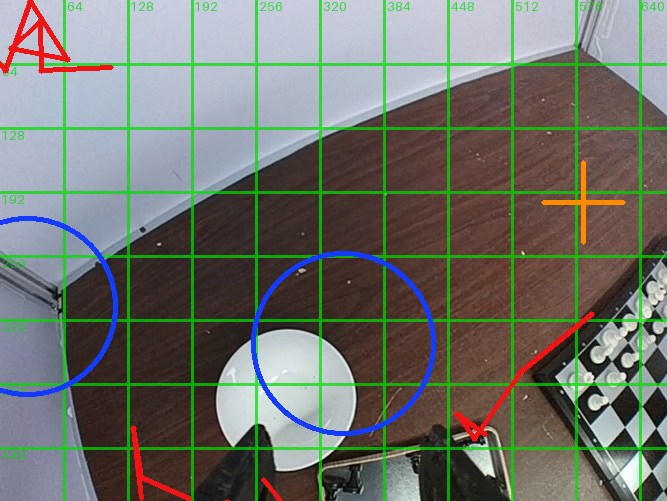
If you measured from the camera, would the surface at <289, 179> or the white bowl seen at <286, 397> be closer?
The white bowl seen at <286, 397>.
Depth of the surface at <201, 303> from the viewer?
38.9 cm.
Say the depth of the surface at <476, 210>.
39.7 cm.
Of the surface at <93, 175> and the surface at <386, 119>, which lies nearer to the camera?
The surface at <93, 175>.
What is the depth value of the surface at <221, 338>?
36.5 cm.
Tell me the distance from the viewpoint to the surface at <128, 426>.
32.8 cm.
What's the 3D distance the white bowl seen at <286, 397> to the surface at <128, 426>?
20.7 cm.
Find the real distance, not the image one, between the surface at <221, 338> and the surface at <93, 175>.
27.1 cm.
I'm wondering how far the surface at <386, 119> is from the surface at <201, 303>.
36.1 cm.
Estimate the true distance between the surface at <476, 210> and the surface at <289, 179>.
24.5 cm.
